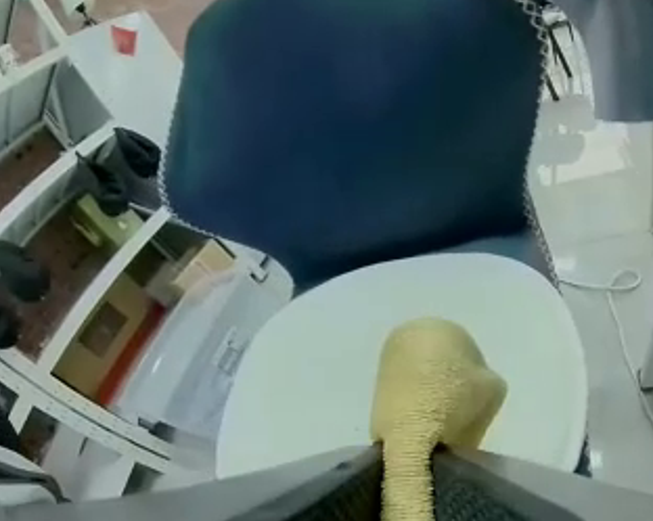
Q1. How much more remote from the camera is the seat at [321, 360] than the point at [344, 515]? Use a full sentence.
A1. From the camera, the seat at [321, 360] is more distant than the point at [344, 515] by 28.9 cm.

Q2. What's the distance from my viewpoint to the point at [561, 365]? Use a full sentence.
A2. The depth of the point at [561, 365] is 18.4 cm.

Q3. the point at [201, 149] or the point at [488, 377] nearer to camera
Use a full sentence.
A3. Of the point at [201, 149] and the point at [488, 377], the one in front from the camera's view is the point at [488, 377].

